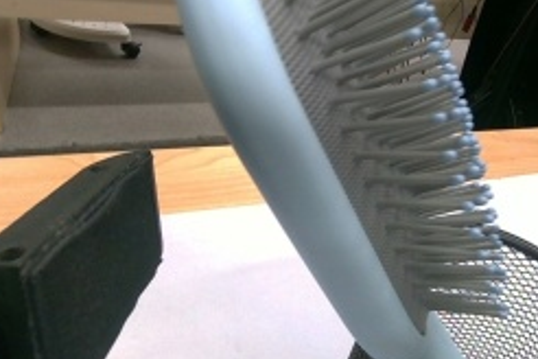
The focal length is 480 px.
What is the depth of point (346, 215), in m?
0.082
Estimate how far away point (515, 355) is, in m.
0.181
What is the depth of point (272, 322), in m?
0.242
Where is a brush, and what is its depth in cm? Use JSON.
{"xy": [318, 40], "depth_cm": 7.5}
